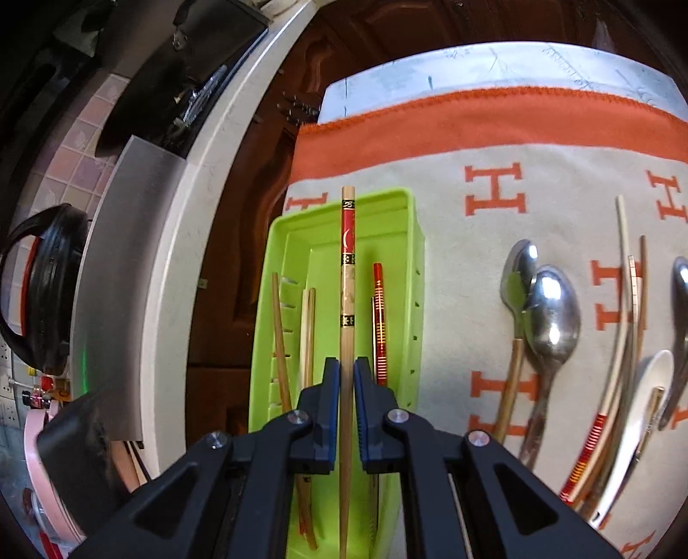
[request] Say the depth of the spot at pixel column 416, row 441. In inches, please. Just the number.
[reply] 2.6
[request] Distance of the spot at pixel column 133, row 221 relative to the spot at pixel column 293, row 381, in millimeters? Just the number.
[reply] 247
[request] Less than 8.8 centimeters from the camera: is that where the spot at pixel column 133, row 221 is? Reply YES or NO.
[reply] NO
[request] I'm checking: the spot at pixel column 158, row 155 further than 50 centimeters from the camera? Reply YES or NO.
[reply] NO
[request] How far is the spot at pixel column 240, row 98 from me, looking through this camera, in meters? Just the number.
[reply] 0.248
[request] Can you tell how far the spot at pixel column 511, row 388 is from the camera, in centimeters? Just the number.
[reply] 12.9
